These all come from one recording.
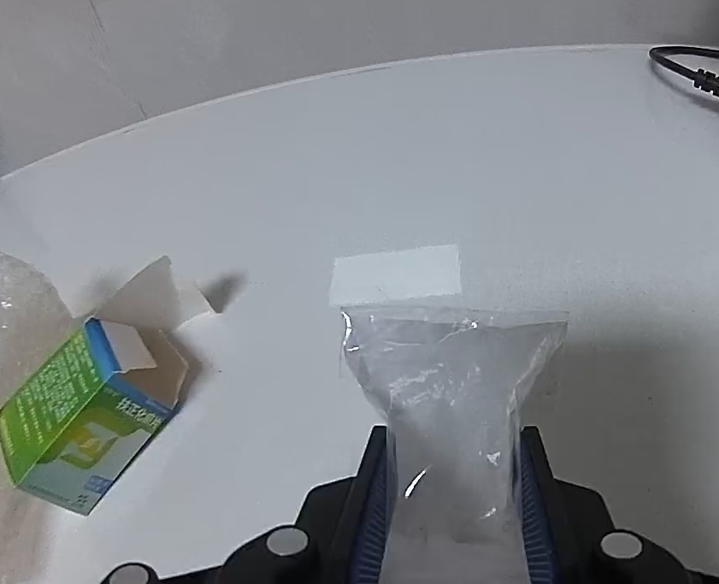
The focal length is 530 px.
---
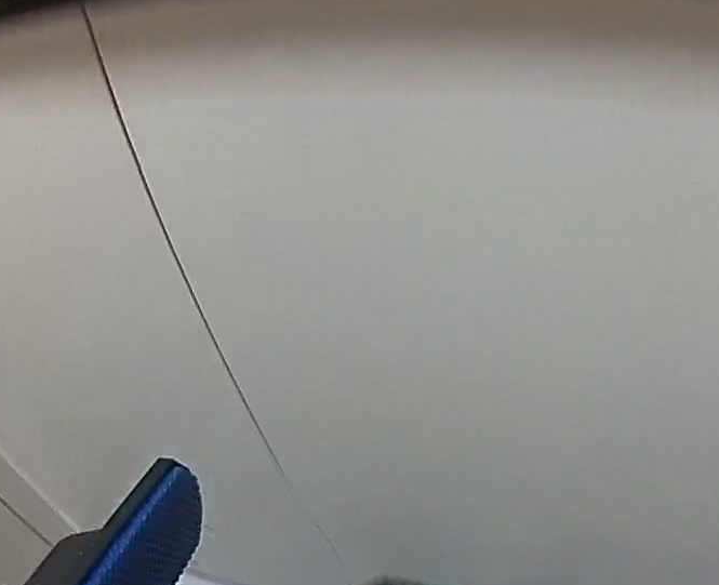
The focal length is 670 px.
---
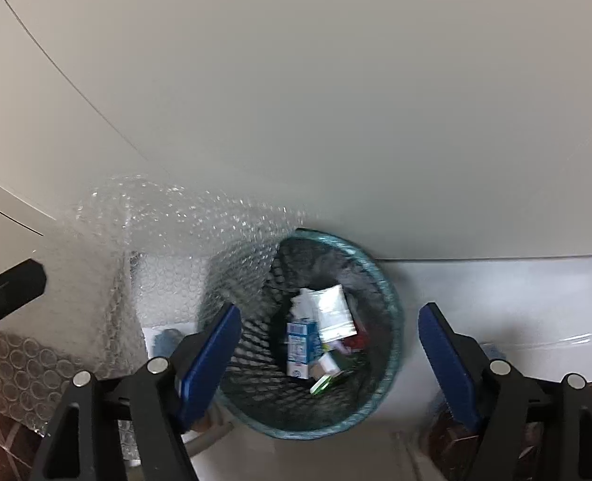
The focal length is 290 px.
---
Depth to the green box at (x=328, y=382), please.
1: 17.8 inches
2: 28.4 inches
1

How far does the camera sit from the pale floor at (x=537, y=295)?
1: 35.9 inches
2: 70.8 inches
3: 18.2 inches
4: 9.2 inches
3

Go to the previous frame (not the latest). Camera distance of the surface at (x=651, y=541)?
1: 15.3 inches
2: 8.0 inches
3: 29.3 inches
1

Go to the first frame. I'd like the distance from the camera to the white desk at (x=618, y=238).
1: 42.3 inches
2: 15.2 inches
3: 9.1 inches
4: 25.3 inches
3

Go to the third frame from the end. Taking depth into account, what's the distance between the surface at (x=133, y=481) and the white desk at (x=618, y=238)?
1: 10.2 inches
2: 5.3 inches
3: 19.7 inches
1

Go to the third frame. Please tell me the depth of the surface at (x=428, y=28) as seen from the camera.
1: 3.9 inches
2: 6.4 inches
1

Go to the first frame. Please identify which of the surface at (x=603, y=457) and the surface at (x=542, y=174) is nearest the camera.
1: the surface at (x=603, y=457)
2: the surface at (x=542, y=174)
1

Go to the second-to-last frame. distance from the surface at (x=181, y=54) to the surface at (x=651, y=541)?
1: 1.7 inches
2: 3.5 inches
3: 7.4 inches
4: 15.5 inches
4

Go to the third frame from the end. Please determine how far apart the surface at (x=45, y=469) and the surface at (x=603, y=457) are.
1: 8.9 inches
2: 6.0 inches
1

